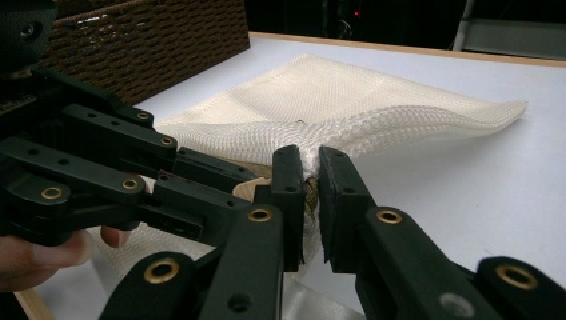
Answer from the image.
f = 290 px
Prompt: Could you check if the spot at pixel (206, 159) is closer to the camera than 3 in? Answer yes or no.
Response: No

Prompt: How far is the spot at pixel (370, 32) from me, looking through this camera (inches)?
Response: 67.8 in

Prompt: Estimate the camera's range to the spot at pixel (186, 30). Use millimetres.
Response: 429 mm

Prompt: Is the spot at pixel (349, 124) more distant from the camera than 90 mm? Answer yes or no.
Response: Yes

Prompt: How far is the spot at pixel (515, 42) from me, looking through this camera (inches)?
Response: 51.5 in

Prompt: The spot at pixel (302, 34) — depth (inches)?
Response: 65.1 in

